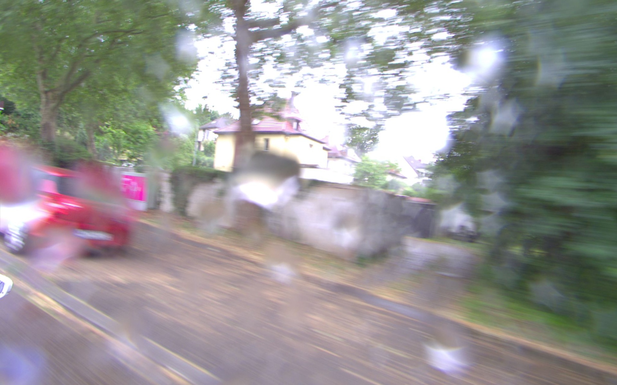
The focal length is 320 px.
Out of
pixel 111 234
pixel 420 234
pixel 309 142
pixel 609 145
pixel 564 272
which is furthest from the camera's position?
pixel 309 142

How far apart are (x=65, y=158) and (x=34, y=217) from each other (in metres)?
16.6

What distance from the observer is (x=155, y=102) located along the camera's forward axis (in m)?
17.5

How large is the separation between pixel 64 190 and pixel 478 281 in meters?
9.95

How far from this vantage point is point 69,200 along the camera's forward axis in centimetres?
523

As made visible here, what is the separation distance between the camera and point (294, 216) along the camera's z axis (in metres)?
10.5

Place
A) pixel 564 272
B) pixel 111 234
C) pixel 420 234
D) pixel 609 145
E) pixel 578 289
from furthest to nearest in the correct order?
1. pixel 420 234
2. pixel 564 272
3. pixel 578 289
4. pixel 111 234
5. pixel 609 145

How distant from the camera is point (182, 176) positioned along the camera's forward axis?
43.1 ft

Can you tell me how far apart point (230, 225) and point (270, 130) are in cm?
2590

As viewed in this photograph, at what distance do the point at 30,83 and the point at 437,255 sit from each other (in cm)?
3003

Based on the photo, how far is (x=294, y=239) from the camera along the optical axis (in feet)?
34.4

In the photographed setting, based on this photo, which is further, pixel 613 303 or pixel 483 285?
pixel 483 285

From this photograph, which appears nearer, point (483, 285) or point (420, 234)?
point (483, 285)

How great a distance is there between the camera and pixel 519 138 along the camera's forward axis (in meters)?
6.08

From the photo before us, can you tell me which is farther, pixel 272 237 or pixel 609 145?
pixel 272 237

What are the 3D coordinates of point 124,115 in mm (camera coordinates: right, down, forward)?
(-16569, -7394, 28277)

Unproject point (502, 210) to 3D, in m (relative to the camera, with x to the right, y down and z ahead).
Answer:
(4.04, 0.20, 6.65)

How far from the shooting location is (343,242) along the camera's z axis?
377 inches

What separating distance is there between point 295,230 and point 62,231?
643 cm

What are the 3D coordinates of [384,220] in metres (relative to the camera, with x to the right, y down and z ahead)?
(2.74, 0.68, 11.64)

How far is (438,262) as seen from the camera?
1225 cm

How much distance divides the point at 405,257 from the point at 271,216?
222 inches

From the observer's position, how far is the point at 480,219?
660 cm
